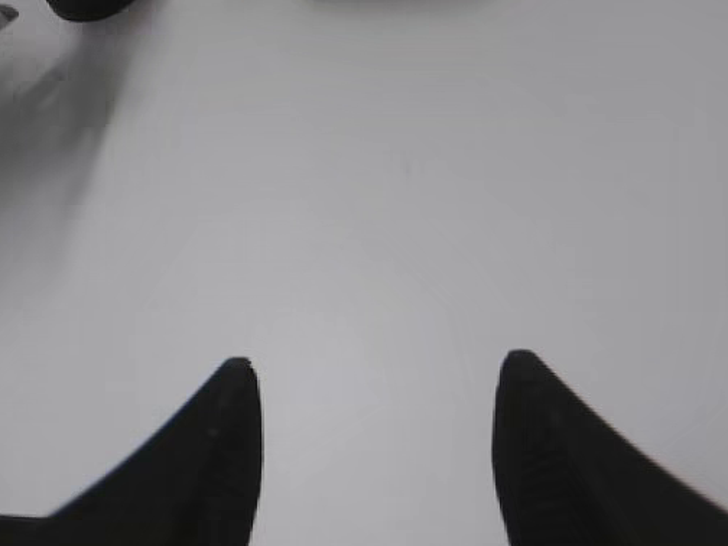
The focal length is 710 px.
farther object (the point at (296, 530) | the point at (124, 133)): the point at (124, 133)
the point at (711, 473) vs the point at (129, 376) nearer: the point at (711, 473)
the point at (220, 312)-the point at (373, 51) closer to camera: the point at (220, 312)
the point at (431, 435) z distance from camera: 34.2 cm
